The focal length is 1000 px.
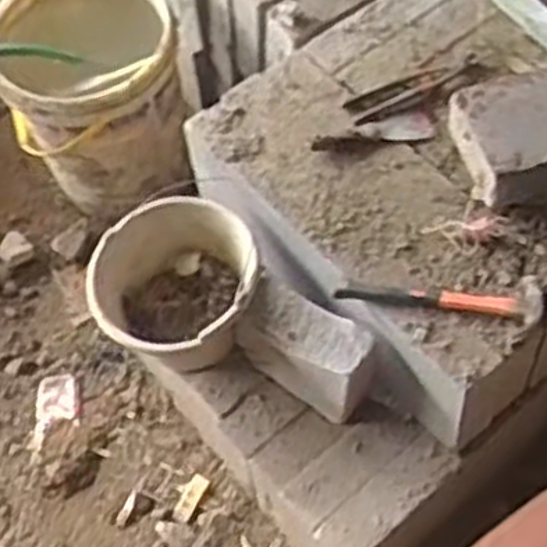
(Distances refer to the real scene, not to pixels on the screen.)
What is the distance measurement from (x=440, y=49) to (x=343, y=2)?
18.7 centimetres

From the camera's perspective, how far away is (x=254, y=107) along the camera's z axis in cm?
150.0

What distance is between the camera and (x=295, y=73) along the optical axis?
4.994 feet

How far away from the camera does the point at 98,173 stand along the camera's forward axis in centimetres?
177.8

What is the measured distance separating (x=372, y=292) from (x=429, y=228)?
0.126 meters

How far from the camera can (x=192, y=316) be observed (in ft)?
4.868

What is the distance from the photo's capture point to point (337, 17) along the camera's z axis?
1589 millimetres

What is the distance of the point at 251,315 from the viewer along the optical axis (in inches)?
53.78

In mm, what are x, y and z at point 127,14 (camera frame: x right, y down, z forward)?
(-250, -443, 1755)

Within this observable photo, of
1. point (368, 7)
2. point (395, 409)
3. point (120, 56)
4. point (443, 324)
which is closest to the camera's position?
point (443, 324)

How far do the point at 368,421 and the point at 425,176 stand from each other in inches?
14.20

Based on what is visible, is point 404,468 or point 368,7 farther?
point 368,7

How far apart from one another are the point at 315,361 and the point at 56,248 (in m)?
0.749

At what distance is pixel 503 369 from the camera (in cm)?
129.0

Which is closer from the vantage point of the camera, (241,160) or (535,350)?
(535,350)

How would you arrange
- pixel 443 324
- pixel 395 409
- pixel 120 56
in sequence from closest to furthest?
pixel 443 324
pixel 395 409
pixel 120 56

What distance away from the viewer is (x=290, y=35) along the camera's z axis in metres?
1.611

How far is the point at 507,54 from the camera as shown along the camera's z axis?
1.498 meters

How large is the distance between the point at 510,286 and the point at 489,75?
357 millimetres

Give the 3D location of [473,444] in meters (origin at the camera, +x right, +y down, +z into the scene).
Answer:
(0.284, 0.243, 1.398)

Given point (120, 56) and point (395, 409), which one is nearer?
point (395, 409)

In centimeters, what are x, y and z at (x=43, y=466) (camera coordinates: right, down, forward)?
(-37.9, 32.0, 165.1)

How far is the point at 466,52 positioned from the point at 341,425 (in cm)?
58.8
